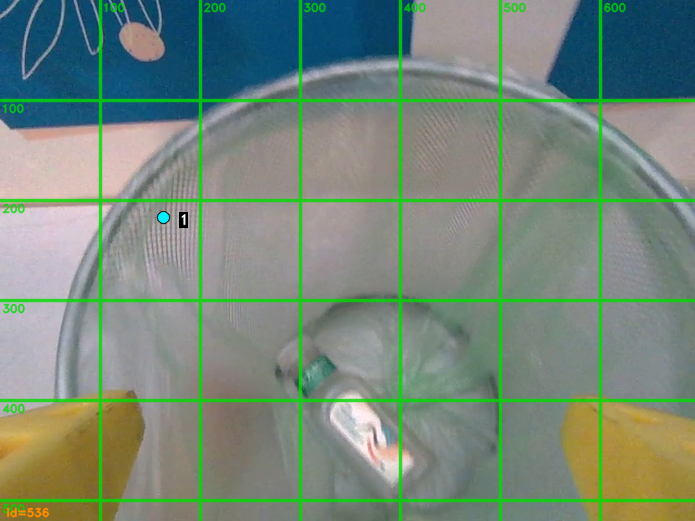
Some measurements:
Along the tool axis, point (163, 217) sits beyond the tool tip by 0.128 meters.
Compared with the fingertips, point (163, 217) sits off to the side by 0.093 meters left.
